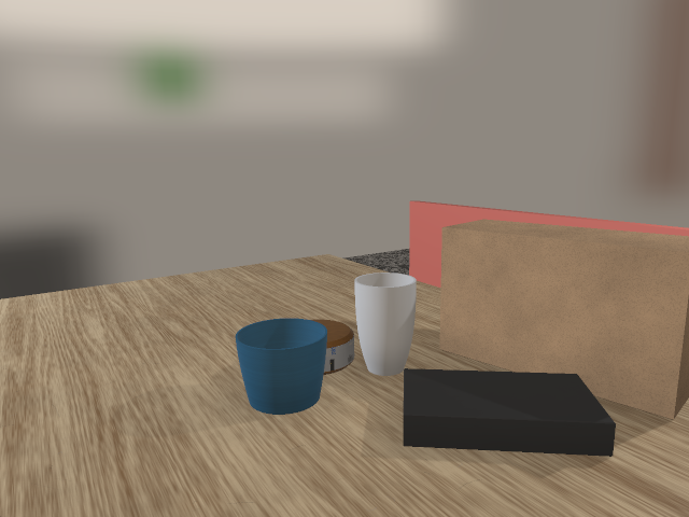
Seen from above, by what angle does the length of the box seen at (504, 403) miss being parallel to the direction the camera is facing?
83 deg
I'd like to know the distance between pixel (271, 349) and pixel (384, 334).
4.9 inches
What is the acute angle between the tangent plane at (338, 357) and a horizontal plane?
90 deg
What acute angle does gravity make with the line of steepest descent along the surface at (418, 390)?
90 deg
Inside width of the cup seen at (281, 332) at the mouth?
3.1 inches
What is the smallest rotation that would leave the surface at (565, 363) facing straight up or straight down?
90 deg
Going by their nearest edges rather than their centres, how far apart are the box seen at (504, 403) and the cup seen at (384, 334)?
1.5 inches
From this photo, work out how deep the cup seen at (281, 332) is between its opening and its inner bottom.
2.3 inches
